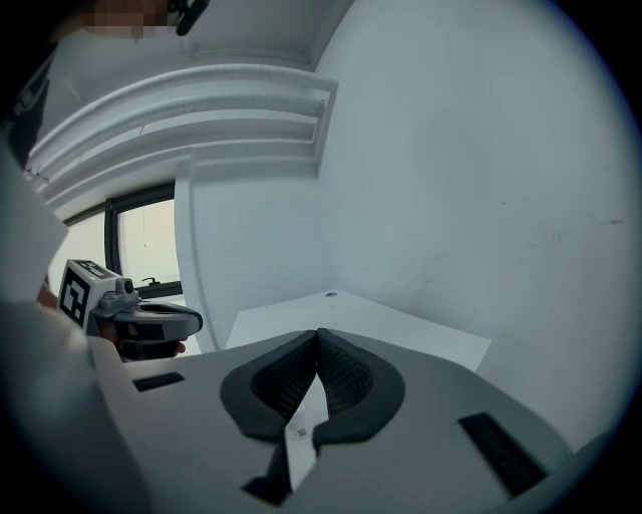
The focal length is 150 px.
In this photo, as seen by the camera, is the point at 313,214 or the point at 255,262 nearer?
the point at 255,262

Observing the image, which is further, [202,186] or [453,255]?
[202,186]

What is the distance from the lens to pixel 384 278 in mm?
635

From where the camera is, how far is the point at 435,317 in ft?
1.36

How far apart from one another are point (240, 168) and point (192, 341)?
4.669ft

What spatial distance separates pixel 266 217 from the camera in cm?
98.8

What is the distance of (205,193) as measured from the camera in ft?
2.75

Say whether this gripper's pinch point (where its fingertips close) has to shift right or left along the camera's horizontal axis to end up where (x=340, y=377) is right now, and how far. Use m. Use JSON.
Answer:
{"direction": "right", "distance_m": 0.018}

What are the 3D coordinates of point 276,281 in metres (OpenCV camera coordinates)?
(-0.302, 0.188, 0.997)

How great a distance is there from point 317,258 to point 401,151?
0.84 meters

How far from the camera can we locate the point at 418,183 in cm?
41.7

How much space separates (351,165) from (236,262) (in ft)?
2.94

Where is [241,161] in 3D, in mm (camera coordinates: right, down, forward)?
(-576, -671, 928)

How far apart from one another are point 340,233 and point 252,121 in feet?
3.48

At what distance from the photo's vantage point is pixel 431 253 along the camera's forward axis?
0.42m

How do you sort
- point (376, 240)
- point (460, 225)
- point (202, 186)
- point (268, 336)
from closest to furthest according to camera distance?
point (460, 225) → point (268, 336) → point (376, 240) → point (202, 186)

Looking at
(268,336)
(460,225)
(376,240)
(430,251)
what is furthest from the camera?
(376,240)

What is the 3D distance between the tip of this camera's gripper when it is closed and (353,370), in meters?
0.05

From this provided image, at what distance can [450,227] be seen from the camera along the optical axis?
350 mm

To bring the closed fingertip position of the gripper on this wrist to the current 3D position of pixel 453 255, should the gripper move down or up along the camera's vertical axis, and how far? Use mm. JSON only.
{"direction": "up", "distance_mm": 48}

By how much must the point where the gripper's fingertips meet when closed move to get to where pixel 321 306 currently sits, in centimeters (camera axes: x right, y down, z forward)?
(1.0, 19.2, 57.6)

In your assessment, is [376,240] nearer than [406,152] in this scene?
No

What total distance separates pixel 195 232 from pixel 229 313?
576mm

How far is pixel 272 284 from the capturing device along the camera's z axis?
98.8cm

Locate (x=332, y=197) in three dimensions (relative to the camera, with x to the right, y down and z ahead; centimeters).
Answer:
(7.5, -36.8, 95.4)

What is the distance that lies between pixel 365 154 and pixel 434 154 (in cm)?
34.1

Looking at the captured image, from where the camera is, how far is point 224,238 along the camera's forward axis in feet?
2.90
